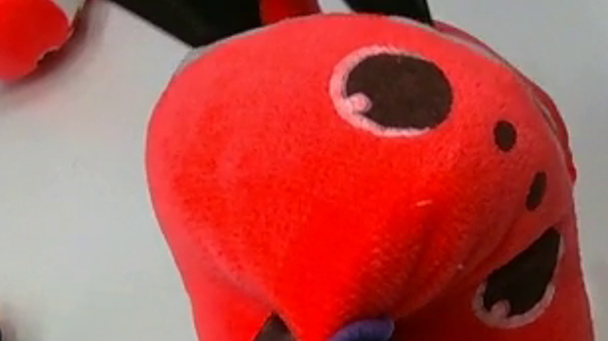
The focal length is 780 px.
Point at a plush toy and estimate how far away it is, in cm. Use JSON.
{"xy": [351, 167], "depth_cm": 12.3}
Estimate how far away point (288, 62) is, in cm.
13.7
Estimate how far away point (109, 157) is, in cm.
55.0
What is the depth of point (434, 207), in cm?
12.3
